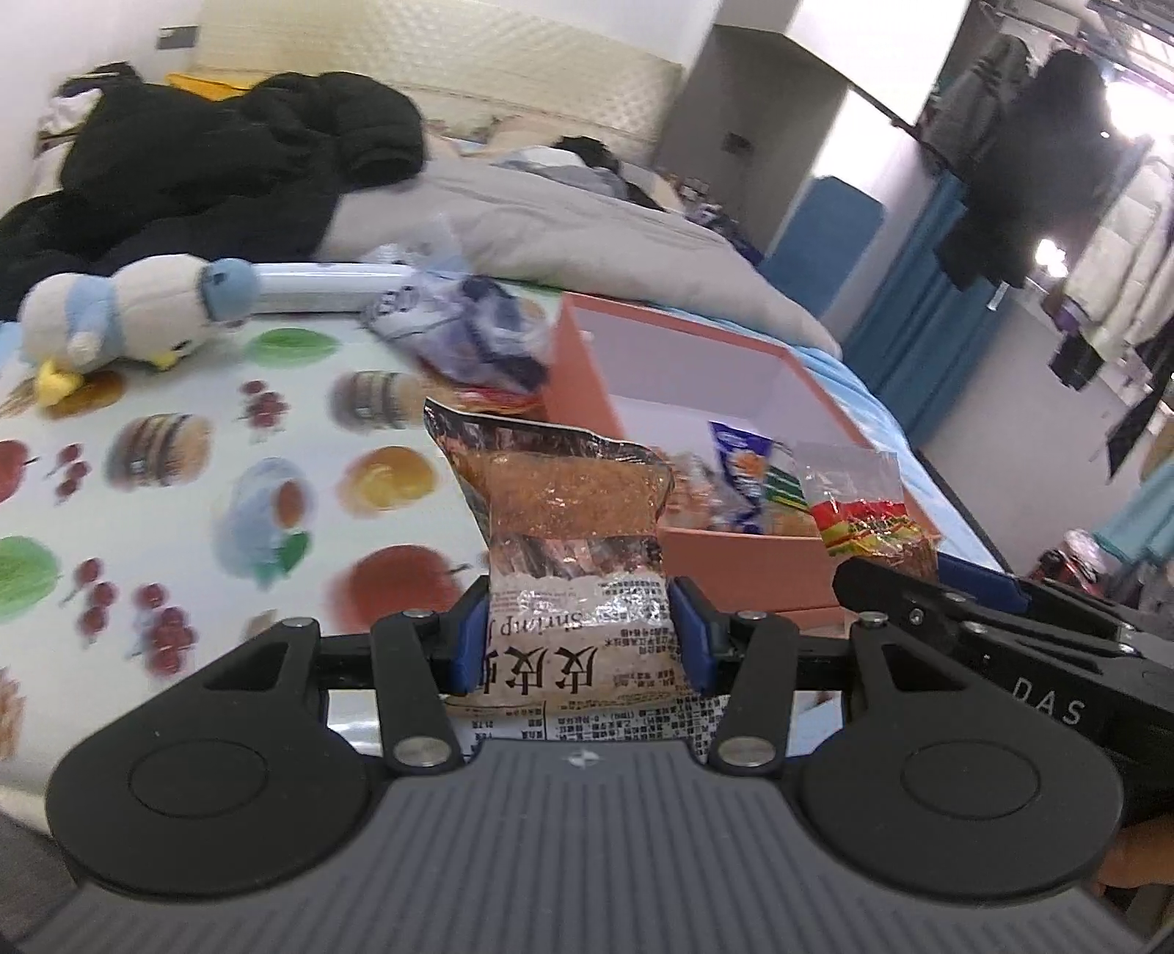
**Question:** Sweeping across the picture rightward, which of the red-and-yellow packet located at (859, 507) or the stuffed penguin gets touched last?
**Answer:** the red-and-yellow packet

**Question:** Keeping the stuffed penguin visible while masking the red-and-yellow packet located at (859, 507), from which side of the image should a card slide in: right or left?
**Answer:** right

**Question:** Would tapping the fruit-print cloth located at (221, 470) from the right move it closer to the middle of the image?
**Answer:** no

